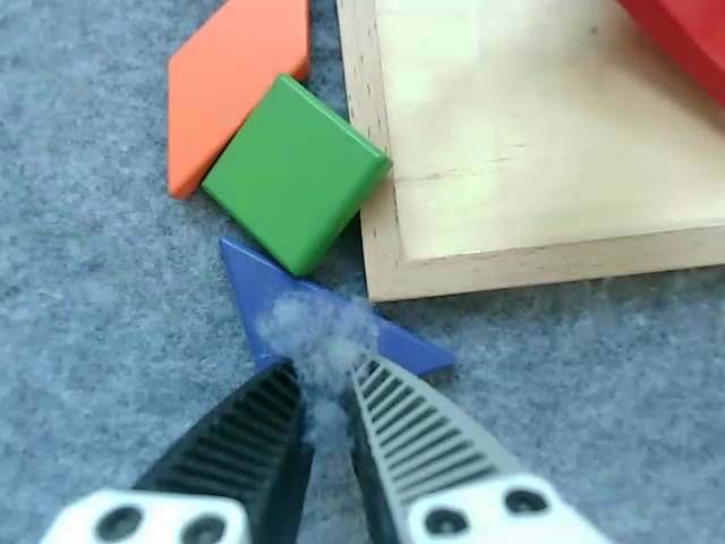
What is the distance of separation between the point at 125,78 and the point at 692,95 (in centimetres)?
14.7

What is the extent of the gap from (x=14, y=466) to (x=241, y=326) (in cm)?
6.8

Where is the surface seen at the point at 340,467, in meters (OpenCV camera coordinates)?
(-0.005, 0.047, 0.125)

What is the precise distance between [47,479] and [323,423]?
3.04 inches

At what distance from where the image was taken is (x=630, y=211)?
128mm

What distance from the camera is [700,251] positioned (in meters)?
0.122

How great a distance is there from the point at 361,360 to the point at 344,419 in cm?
1.3

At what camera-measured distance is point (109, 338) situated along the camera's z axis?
132 millimetres

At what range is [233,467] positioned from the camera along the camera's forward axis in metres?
0.085

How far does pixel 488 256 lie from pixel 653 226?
0.043 metres

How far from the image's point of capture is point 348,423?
0.352ft

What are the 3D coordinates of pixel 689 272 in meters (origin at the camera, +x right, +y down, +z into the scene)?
(0.082, 0.000, 0.129)

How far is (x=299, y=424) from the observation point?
10.3 centimetres

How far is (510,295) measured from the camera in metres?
0.130

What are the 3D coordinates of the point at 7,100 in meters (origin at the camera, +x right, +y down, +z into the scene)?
(-0.095, -0.046, 0.136)

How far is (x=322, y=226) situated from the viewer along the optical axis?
0.384ft

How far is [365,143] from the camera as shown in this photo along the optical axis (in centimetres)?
11.5

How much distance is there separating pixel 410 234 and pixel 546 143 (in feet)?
0.137
